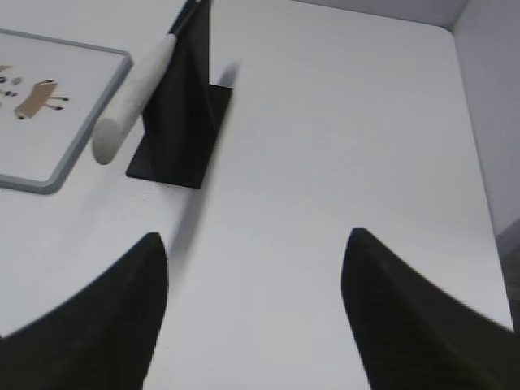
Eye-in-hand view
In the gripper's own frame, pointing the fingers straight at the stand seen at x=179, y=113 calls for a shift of 69mm left and 24mm down.
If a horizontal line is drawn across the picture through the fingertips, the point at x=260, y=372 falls below it.
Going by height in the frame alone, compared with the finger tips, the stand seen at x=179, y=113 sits higher.
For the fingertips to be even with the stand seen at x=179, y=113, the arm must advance 270mm.
